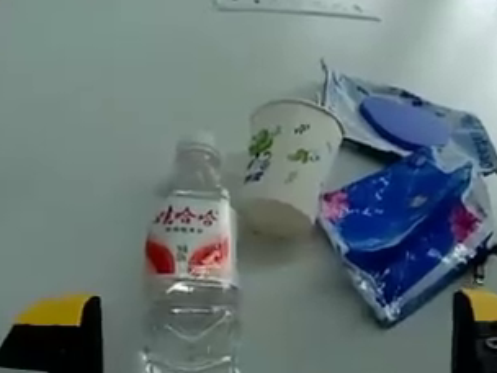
Moving the blue packet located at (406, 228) over to the white power strip requires a horizontal shift in the frame to the left.
In this photo, the way the paper cup must go, left or right, to reach the blue packet is right.
the white power strip is the destination; in depth from the camera, the paper cup goes farther
In image terms, the vertical direction the paper cup must move to reach the blue packet is down.
Pushing the white power strip to the blue packet moves it, in depth from the camera, closer
The answer for where the white power strip is vertically in the image relative to the paper cup is up.
